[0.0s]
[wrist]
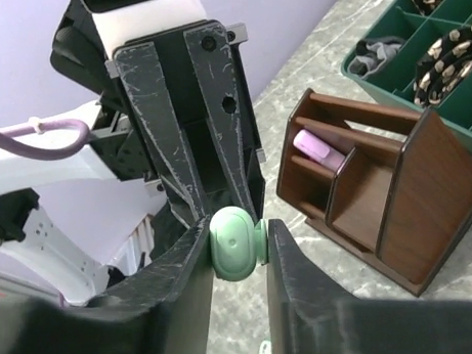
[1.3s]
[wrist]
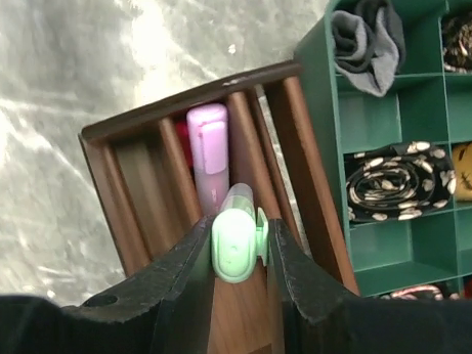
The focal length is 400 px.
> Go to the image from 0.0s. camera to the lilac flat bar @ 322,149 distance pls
about 0.469 metres
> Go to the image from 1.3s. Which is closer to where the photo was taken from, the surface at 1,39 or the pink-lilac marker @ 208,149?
the pink-lilac marker @ 208,149
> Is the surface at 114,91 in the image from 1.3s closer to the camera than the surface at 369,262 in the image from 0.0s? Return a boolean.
true
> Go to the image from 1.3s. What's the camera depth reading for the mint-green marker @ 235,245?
about 0.135 metres
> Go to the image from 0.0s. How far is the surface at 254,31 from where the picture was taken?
about 0.874 metres
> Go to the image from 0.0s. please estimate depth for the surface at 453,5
about 0.497 metres
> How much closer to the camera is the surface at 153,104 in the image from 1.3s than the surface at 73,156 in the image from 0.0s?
0.130 metres
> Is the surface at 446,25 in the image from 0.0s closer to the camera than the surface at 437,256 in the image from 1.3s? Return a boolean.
false
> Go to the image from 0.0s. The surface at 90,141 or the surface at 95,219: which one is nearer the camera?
the surface at 90,141
